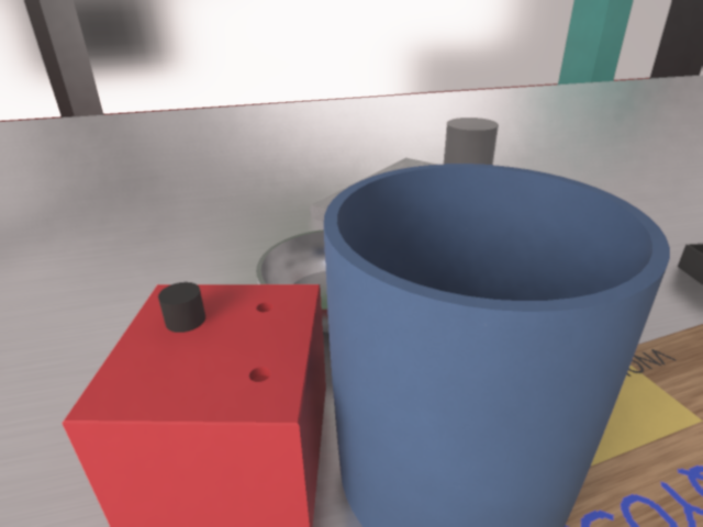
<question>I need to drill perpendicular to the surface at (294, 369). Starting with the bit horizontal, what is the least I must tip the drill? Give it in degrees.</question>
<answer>90</answer>
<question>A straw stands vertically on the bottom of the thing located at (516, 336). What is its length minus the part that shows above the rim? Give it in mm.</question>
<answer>95</answer>
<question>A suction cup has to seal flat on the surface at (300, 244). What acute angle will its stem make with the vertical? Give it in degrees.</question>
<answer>84</answer>
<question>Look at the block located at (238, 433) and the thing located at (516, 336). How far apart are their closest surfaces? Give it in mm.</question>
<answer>7</answer>
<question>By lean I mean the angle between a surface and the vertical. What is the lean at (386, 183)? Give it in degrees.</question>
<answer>1</answer>
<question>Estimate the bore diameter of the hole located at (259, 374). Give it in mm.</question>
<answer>7</answer>
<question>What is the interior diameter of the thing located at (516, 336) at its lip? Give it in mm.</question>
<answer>81</answer>
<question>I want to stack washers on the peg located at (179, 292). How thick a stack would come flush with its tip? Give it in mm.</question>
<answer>12</answer>
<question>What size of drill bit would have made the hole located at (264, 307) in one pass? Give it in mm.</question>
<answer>6</answer>
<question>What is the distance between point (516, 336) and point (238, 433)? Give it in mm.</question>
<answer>80</answer>
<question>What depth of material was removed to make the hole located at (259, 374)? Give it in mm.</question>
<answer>4</answer>
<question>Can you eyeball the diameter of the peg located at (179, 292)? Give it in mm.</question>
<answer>14</answer>
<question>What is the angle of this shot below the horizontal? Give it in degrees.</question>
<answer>30</answer>
